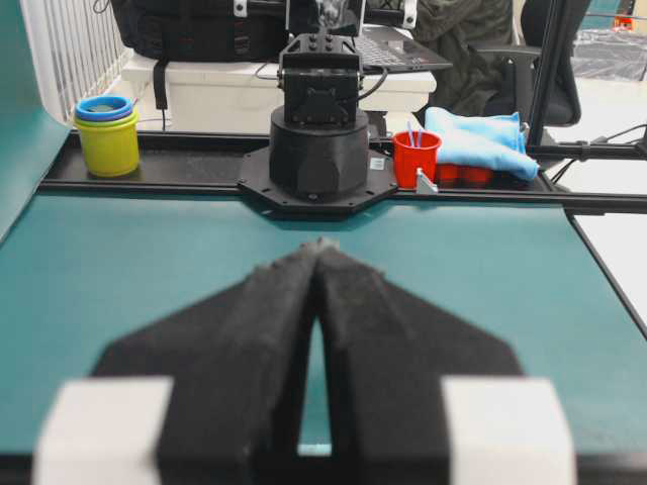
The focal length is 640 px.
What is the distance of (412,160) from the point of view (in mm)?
783

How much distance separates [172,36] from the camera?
1230 mm

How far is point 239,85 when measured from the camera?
125.9 centimetres

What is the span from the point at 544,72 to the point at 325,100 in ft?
1.347

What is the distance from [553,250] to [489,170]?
0.175 meters

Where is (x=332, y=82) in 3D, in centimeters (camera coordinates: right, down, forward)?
(2.0, -15.6, 64.3)

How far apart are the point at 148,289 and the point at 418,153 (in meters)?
0.359

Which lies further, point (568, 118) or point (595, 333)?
point (568, 118)

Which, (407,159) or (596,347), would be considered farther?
(407,159)

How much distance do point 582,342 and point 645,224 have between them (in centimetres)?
33.5

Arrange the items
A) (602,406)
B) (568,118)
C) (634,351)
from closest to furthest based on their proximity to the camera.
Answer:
(602,406) < (634,351) < (568,118)

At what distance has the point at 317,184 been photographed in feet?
2.354

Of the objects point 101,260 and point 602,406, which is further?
point 101,260

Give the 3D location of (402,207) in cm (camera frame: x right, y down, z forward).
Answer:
(11.0, -3.7, 78.1)

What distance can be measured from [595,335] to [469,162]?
1.043 feet

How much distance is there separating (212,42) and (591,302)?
88.7 cm

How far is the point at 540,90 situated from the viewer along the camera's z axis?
36.12 inches

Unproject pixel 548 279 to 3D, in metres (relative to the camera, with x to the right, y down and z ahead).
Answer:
(0.240, 0.042, 0.652)

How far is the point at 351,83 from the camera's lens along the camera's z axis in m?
0.644

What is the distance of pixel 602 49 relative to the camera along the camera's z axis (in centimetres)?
341.4

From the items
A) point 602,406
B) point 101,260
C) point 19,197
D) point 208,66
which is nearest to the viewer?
point 602,406

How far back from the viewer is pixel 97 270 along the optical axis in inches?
25.53

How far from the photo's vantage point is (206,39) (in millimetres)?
1234
